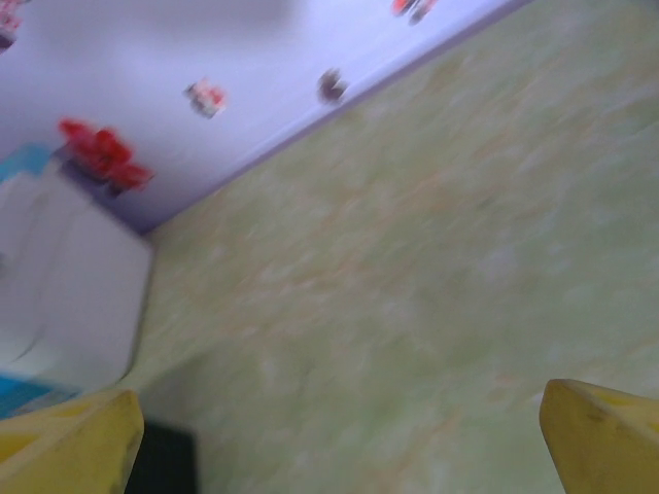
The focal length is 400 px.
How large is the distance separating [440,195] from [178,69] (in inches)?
12.53

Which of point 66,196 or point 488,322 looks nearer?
point 488,322

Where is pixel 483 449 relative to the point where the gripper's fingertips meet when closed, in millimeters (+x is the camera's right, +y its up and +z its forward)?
(82, -76, 128)

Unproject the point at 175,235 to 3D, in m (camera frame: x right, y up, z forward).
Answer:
(-0.209, 0.017, 0.532)

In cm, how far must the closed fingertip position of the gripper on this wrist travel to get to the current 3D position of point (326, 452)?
20.0

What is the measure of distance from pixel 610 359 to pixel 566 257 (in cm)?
6.8

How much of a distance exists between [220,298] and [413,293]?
0.21 m

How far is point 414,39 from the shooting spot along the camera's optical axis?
1.489 feet

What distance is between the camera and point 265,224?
0.44 meters

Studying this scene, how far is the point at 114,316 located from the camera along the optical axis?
0.42m

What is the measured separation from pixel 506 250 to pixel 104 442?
26.1 centimetres

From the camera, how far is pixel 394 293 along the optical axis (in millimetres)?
306

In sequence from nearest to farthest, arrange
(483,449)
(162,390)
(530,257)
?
(483,449), (530,257), (162,390)

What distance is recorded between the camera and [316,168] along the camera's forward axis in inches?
17.64

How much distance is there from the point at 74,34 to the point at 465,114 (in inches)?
15.58

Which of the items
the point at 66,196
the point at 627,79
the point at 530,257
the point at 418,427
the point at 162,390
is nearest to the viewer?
the point at 418,427

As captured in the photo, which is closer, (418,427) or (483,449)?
(483,449)

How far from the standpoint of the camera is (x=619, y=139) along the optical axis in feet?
0.92

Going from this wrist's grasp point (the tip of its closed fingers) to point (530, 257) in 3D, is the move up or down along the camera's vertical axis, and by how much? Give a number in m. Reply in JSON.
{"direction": "up", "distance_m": 0.030}

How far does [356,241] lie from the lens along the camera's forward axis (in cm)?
35.6

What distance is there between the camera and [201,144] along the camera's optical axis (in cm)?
50.6

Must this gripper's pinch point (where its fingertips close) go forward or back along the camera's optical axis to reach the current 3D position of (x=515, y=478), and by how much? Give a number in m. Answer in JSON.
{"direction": "forward", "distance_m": 0.114}

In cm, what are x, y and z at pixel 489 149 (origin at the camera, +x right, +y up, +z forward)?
(13.2, 8.2, 33.5)

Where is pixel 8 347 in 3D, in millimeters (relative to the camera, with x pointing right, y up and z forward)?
(-269, -83, 330)

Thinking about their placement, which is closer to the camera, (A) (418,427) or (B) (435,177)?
(A) (418,427)

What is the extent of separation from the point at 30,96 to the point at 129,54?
0.12m

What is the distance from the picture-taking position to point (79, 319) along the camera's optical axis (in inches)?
15.08
